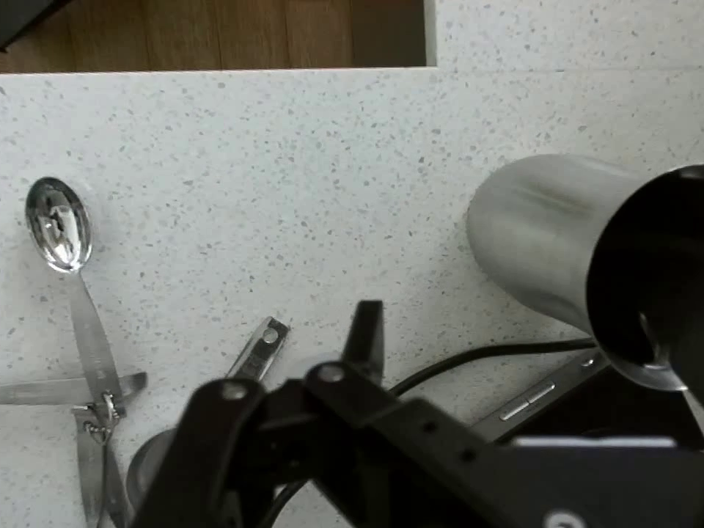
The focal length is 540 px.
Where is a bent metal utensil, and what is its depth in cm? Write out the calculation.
Position in the image: (56, 213)
Edges: (42, 178), (123, 394)
Size in pixels = √((123 − 42)² + (394 − 178)²) = 231 px
True size ≈ 12.1 cm
Distance from the camera = focal length × true size ÷ size in pixels = 540 × 12.1 ÷ 231 = 28.3 cm
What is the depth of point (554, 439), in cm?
34.2
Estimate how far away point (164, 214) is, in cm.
29.7
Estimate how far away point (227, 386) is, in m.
0.107
